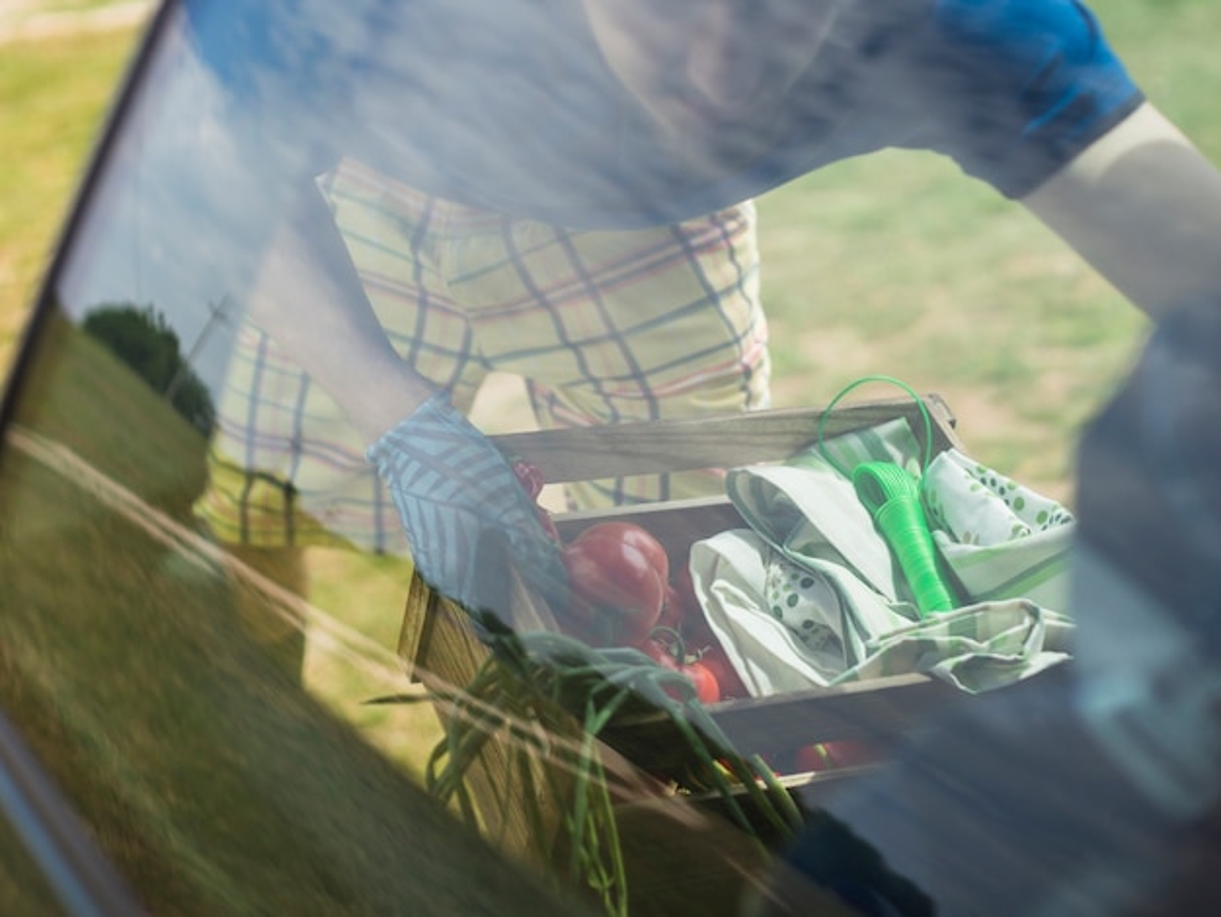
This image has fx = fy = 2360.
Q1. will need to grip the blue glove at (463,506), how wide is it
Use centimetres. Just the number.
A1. 9.8

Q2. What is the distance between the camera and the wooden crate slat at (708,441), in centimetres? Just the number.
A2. 181.6

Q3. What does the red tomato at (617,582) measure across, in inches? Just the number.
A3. 3.6

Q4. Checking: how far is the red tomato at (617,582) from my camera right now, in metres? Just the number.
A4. 1.777

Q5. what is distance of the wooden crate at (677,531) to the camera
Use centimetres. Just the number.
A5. 178.0

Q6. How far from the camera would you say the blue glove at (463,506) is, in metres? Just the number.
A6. 1.869

